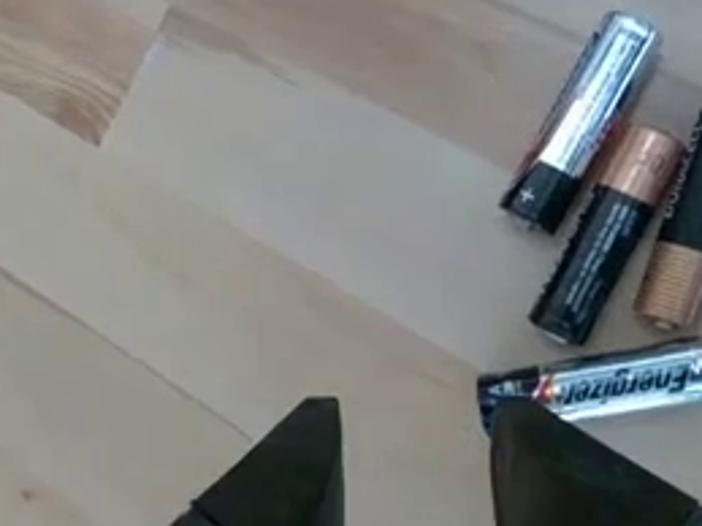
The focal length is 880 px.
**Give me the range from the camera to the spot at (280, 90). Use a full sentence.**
The distance from the camera to the spot at (280, 90) is 22.8 cm.

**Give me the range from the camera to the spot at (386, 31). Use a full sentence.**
The distance from the camera to the spot at (386, 31) is 22.1 cm.

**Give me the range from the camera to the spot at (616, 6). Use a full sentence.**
The distance from the camera to the spot at (616, 6) is 20.5 cm.

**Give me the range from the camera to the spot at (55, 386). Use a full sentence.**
The distance from the camera to the spot at (55, 386) is 23.9 cm.

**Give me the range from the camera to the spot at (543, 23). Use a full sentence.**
The distance from the camera to the spot at (543, 23) is 20.9 cm.

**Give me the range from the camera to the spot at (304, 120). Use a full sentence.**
The distance from the camera to the spot at (304, 120) is 22.5 cm.

